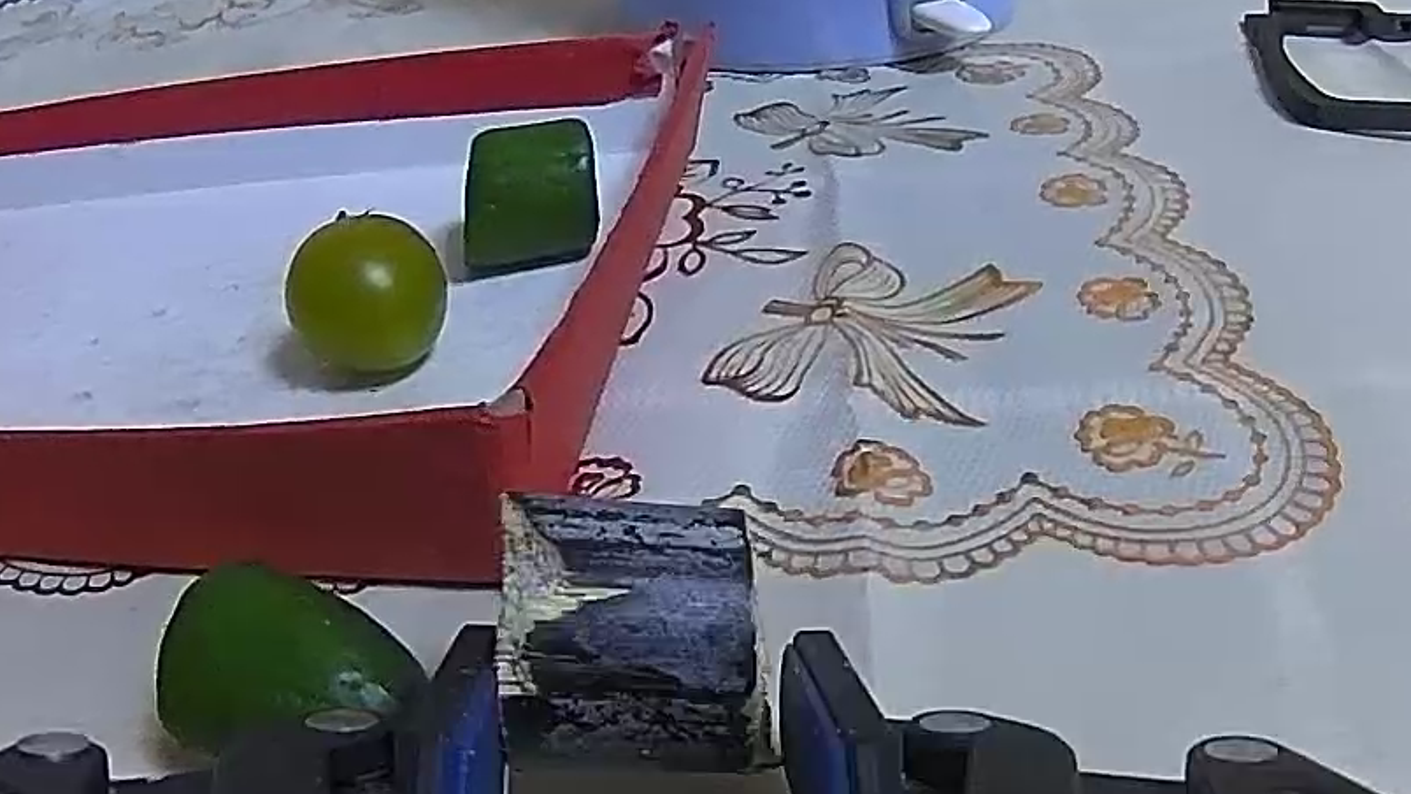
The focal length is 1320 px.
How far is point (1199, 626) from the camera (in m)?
0.186
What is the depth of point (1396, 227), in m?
0.287
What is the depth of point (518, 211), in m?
0.307
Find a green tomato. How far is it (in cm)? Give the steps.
Location: (362, 295)
Opposite edges: (365, 215), (365, 378)
Apparent size = 378 - 215 = 163 px
Actual size ≈ 3.5 cm
Depth = focal length × actual size / apparent size = 1320 × 3.5 / 163 = 28.3 cm
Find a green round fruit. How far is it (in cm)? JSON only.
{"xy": [255, 645], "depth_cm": 15.5}
